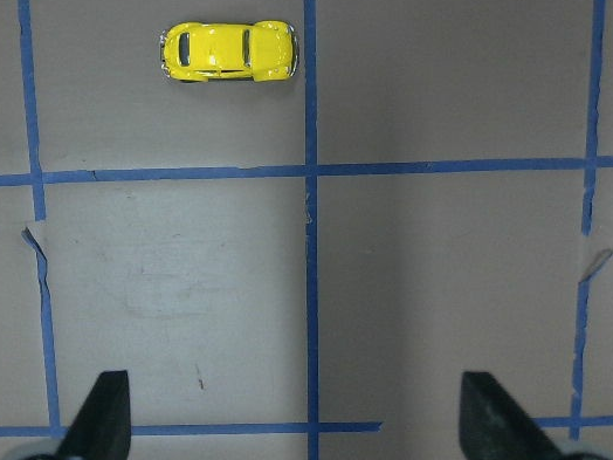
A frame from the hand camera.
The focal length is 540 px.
Tool tip moves 40 cm along its heading. Still short of the yellow beetle car @ (x=197, y=50) afterwards? (yes/no) no
To grab the yellow beetle car @ (x=197, y=50), do I steer left or right? That's left.
